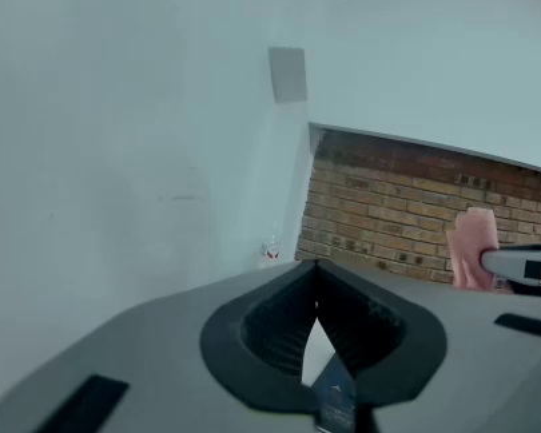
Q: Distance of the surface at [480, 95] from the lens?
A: ~43.4 cm
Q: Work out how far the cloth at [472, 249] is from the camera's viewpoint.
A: ~17.7 cm
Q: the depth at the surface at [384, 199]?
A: ~83.9 cm
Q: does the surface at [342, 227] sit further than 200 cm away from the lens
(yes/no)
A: No
